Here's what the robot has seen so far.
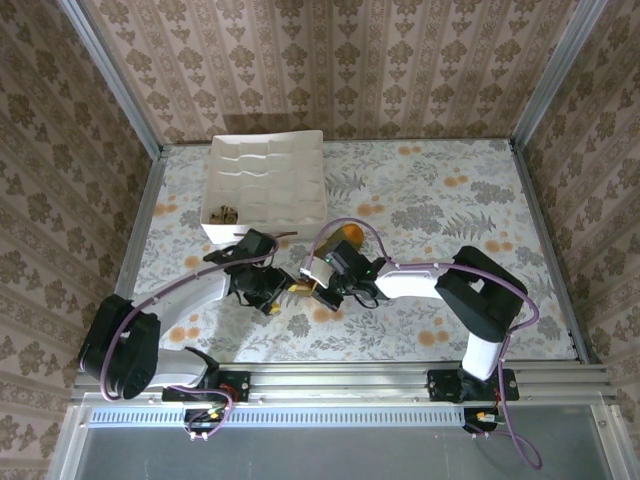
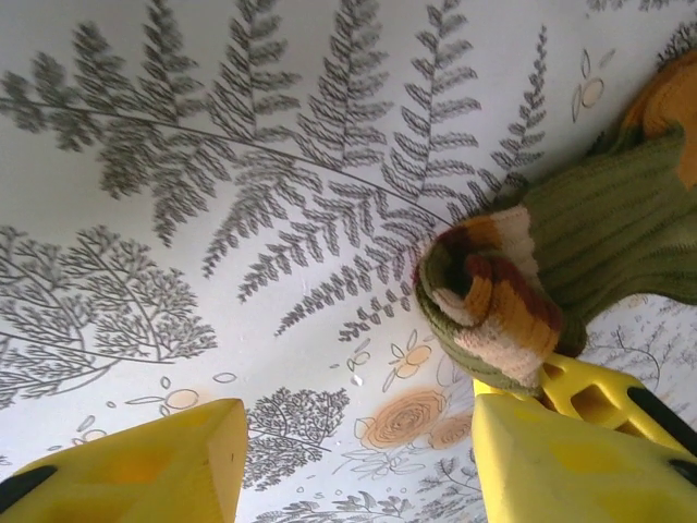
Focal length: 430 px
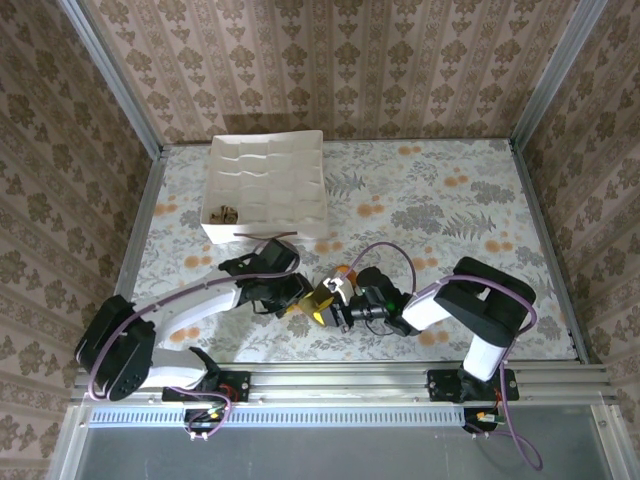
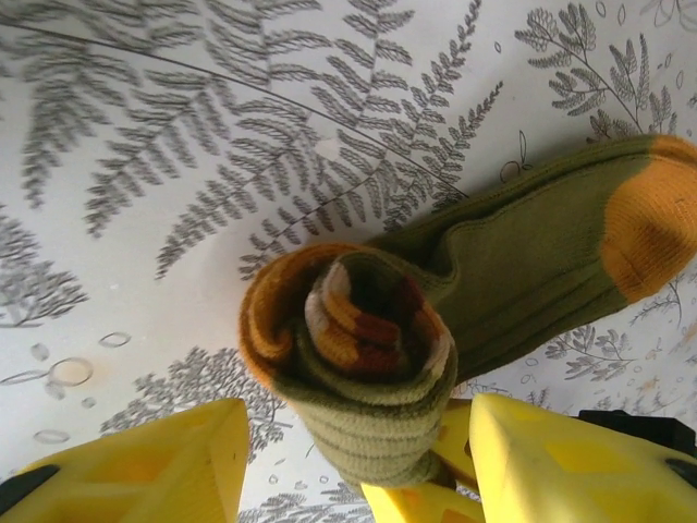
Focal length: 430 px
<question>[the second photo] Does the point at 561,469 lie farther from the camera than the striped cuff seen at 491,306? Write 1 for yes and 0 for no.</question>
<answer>0</answer>
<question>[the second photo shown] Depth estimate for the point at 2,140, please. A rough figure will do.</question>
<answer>It's about 3 inches away.</answer>
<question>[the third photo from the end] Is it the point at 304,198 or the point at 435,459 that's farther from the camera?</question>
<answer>The more distant is the point at 435,459.</answer>
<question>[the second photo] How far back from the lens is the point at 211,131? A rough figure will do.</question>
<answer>About 3 inches.</answer>
